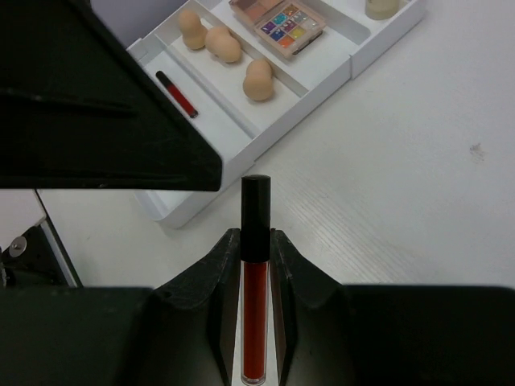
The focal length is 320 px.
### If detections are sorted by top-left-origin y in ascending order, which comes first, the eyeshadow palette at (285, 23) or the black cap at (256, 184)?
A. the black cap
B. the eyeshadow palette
B

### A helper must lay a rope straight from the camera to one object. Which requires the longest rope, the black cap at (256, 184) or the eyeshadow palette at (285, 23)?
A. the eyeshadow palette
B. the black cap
A

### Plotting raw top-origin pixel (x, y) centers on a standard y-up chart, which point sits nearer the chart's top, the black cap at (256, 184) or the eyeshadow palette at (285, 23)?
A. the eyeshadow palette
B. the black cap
B

